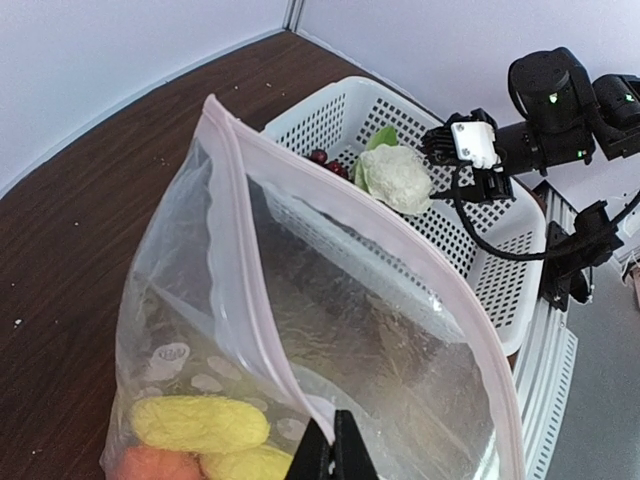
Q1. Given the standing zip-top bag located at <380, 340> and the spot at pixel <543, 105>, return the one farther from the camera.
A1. the standing zip-top bag located at <380, 340>

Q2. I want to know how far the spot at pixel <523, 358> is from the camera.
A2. 16.2in

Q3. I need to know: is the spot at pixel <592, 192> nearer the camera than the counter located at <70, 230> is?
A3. no

